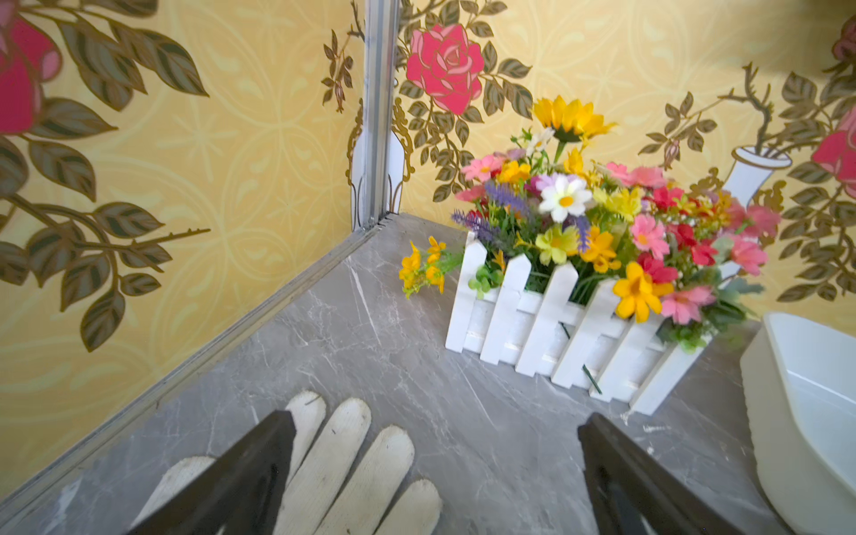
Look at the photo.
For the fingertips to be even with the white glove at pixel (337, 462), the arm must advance 6.1 centimetres.
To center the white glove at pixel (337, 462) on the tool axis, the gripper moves 6.2 centimetres left and 11.9 centimetres down.
